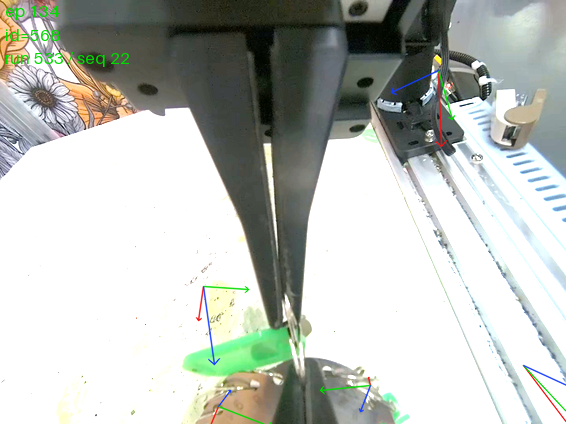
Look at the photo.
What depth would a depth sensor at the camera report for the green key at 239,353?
98 mm
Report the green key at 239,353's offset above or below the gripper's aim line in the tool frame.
up by 5 mm
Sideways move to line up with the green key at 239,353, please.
left by 23 mm
